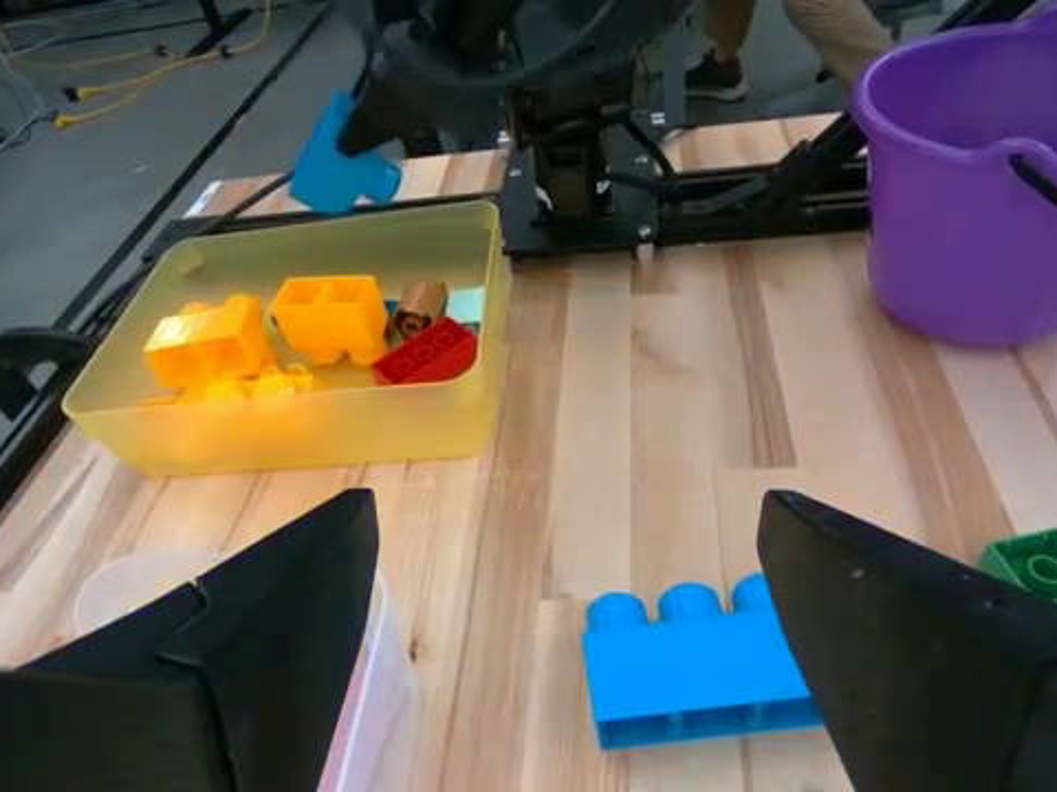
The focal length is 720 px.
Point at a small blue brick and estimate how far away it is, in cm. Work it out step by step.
Location: (694, 678)
Endpoints: (689, 583), (707, 736)
Size in the image = sqrt((707 - 689)**2 + (736 - 583)**2) = 154 px
Physical size ~ 6.1 cm
Distance = focal length * physical size / size in the image = 720 * 6.1 / 154 = 28.5 cm
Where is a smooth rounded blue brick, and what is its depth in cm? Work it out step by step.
Location: (617, 612)
Endpoints: (585, 614), (645, 607)
Size in the image = sqrt((645 - 585)**2 + (614 - 607)**2) = 60 px
Physical size ~ 2.6 cm
Distance = focal length * physical size / size in the image = 720 * 2.6 / 60 = 31.2 cm
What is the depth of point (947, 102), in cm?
42.1
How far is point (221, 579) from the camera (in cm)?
7.4
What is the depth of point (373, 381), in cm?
48.3
